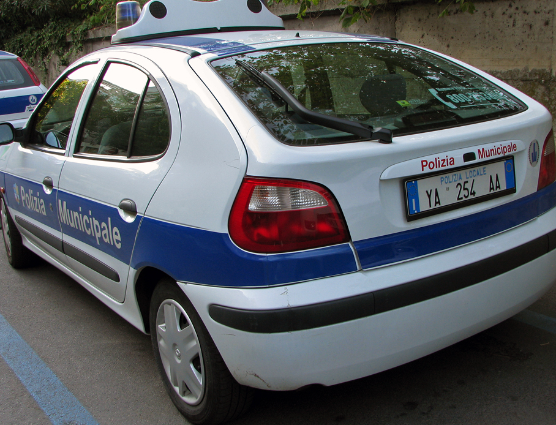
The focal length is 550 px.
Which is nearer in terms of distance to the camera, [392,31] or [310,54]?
[310,54]

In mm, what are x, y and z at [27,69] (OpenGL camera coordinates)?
(-3787, 2165, -8318)

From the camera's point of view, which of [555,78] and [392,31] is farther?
[392,31]

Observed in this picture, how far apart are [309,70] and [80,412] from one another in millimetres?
1873

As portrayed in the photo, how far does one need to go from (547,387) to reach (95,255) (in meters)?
2.24

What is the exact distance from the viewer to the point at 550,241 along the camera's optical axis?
2322 millimetres

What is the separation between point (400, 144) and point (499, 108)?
731 millimetres

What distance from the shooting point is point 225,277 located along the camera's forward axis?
1.93 m

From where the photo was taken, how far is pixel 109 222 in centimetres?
258

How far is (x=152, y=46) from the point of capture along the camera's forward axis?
2.70 metres

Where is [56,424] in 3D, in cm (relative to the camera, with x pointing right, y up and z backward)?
(-98, -94, -244)

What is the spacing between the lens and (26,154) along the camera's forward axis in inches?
143

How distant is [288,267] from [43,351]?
1.96m

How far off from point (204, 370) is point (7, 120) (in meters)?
6.93

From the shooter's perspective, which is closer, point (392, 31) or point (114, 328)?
point (114, 328)

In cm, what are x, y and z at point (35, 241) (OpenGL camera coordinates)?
(-167, -20, -379)

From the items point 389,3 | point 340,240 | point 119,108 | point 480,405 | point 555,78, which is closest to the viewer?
point 340,240

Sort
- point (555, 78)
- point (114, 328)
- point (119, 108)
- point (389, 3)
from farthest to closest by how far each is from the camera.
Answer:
point (389, 3)
point (555, 78)
point (114, 328)
point (119, 108)

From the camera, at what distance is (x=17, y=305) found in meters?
3.80

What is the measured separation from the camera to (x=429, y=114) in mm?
2245

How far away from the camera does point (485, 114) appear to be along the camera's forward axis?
2.34 m

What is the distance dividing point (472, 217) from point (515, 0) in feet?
10.8

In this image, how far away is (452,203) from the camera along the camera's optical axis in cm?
208
